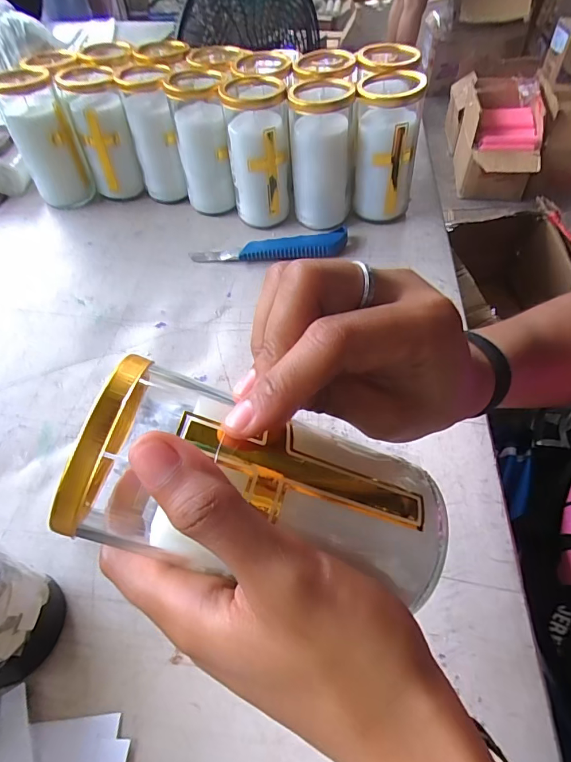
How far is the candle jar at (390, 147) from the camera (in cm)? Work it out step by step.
Endpoints: (392, 70), (387, 223)
True size ≈ 17.0 cm
Size in the image = √((392 - 387)² + (223 - 70)²) = 153 px
Focal length ≈ 420 px
Distance from the camera = focal length · true size / size in the image = 420 · 17.0 / 153 = 46.7 cm
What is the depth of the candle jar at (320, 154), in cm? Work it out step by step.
Endpoints: (320, 79), (320, 231)
True size ≈ 16.8 cm
Size in the image = 231 - 79 = 152 px
Distance from the camera = focal length · true size / size in the image = 420 · 16.8 / 152 = 46.4 cm
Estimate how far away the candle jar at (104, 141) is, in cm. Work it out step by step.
Endpoints: (80, 65), (123, 201)
True size ≈ 17.7 cm
Size in the image = √((123 - 80)² + (201 - 65)²) = 143 px
Distance from the camera = focal length · true size / size in the image = 420 · 17.7 / 143 = 52.0 cm
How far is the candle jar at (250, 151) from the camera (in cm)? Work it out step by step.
Endpoints: (252, 75), (259, 228)
True size ≈ 17.4 cm
Size in the image = √((259 - 252)² + (228 - 75)²) = 153 px
Distance from the camera = focal length · true size / size in the image = 420 · 17.4 / 153 = 47.8 cm
